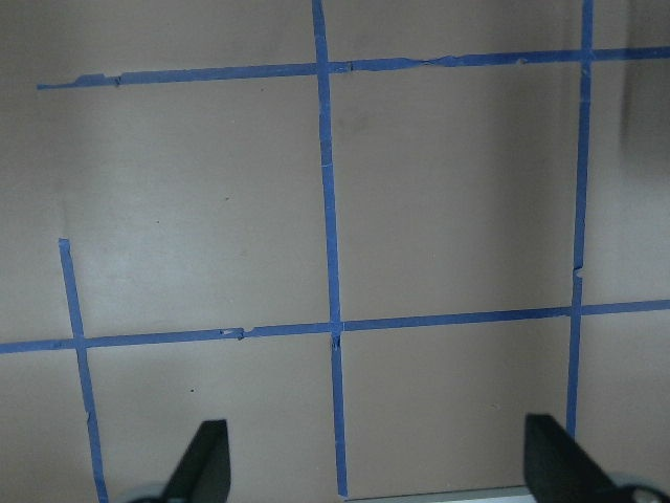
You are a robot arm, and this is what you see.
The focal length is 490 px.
What's the range from the camera to the spot at (327, 378)?
roughly 48.2 centimeters
What's the range from the camera to the spot at (32, 362)?
roughly 46.6 centimeters
What's the range from the camera to the spot at (357, 197)?
roughly 45.0 centimeters
